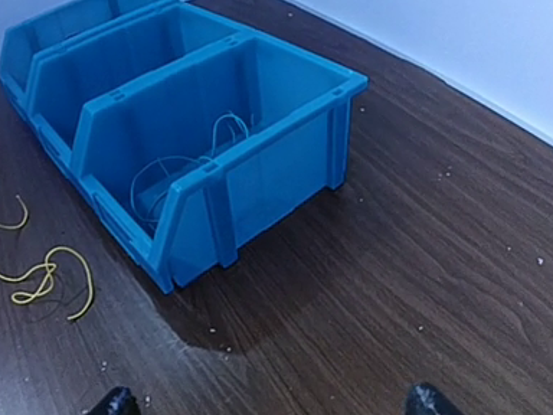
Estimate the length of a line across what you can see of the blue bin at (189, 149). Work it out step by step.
Physical span ≈ 18.1 cm
Edges: (171, 63), (283, 217)
Span in the image = √((283 - 171)² + (217 - 63)²) = 190 px
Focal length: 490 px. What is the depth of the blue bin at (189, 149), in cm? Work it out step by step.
Distance from the camera = focal length · physical span / span in the image = 490 · 18.1 / 190 = 46.7 cm
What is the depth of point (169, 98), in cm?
46.6
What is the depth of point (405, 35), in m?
0.697
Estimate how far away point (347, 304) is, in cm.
37.5
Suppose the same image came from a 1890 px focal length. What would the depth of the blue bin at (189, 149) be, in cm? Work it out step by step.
Distance from the camera = focal length · physical span / span in the image = 1890 · 18.1 / 190 = 180.0 cm
